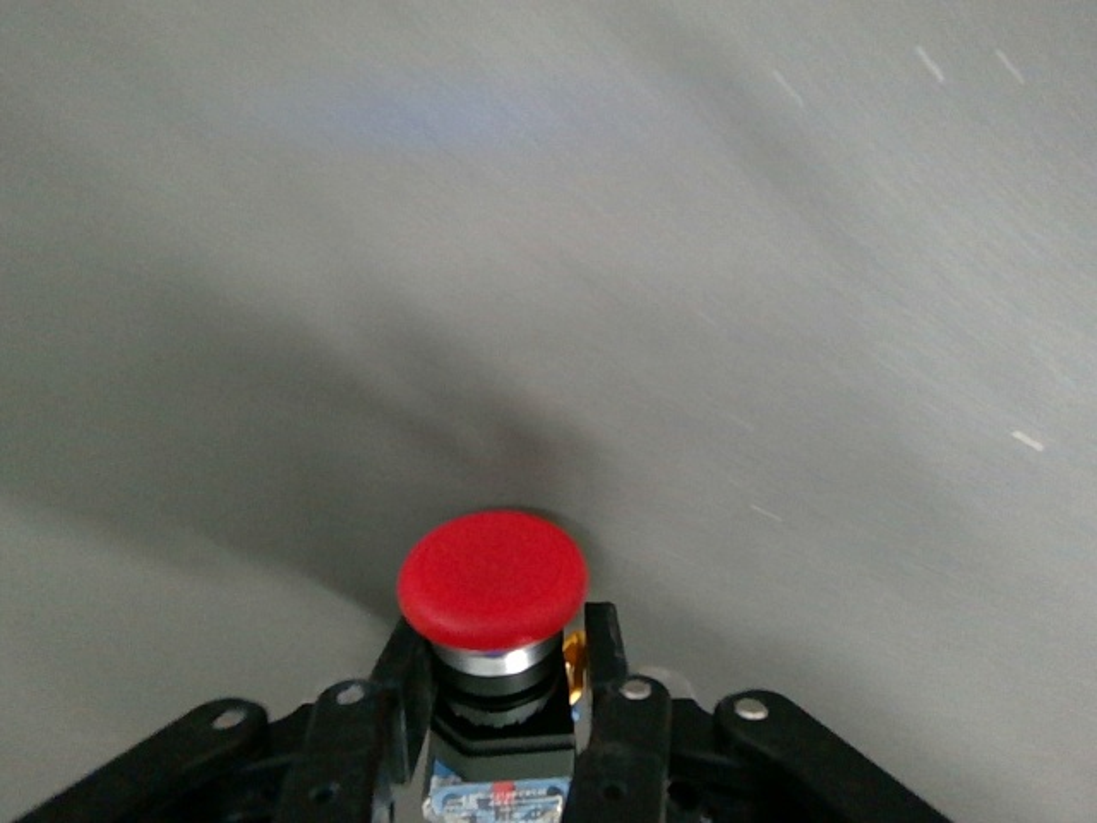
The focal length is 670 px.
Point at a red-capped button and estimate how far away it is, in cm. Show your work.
Location: (492, 582)
Edge pixels: (397, 592), (584, 569)
Size in the image = sqrt((584 - 397)**2 + (592 - 569)**2) = 188 px
Actual size ~ 3.9 cm
Distance = focal length * actual size / size in the image = 670 * 3.9 / 188 = 13.9 cm
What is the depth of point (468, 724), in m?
0.141
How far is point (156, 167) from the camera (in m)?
0.131
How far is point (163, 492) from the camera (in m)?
0.162
